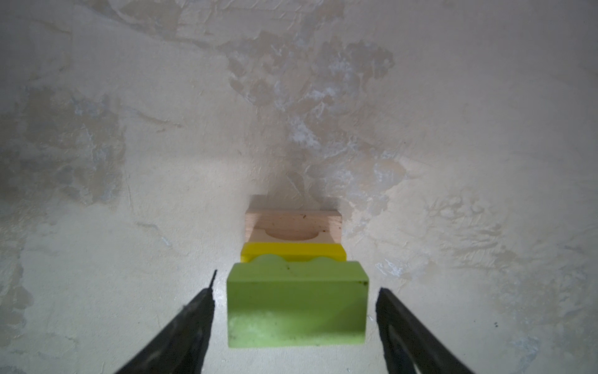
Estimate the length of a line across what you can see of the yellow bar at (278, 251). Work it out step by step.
True size ≈ 6.1 cm
Edges: (241, 252), (345, 251)
Size in pixels = sqrt((345 - 241)^2 + (252 - 251)^2) = 104 px
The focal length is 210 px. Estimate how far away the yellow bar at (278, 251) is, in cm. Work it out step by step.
Depth = focal length * true size / size in pixels = 210 * 6.1 / 104 = 12.3 cm
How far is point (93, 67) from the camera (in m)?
0.16
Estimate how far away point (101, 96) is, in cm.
15.9
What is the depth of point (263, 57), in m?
0.16
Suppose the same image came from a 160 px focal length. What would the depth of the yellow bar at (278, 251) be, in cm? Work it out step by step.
Depth = focal length * true size / size in pixels = 160 * 6.1 / 104 = 9.4 cm
